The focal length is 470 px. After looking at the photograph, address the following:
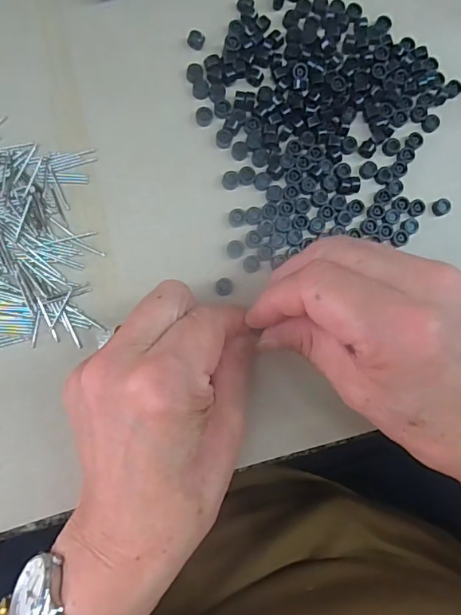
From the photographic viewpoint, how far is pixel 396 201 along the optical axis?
266 mm

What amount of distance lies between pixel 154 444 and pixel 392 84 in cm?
23.5

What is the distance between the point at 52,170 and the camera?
245mm

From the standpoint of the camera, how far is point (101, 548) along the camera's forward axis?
0.624 feet

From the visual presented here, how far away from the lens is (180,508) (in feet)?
0.597

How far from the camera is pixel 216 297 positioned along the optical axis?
251 millimetres

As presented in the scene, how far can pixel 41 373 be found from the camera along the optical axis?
23.4cm

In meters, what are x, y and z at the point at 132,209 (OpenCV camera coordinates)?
(-0.051, -0.051, 0.249)

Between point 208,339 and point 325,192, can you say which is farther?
point 325,192

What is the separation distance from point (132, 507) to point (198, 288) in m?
0.113

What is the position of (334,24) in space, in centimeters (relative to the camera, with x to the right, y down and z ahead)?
(5.9, -16.0, 27.0)

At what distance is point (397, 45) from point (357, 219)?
0.104m

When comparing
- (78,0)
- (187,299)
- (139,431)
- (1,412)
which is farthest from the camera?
(78,0)

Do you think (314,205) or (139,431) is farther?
(314,205)

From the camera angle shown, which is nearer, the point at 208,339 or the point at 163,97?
the point at 208,339

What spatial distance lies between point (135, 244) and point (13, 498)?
0.138 metres

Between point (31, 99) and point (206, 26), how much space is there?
0.337 feet

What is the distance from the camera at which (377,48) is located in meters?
0.271

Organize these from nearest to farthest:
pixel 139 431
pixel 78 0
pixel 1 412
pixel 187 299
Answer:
1. pixel 139 431
2. pixel 187 299
3. pixel 1 412
4. pixel 78 0

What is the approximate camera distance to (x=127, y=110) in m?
0.254

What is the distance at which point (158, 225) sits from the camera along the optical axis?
0.822 ft

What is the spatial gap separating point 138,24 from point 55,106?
6.5 centimetres

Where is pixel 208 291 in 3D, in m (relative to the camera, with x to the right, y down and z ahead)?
(-0.012, -0.009, 0.251)
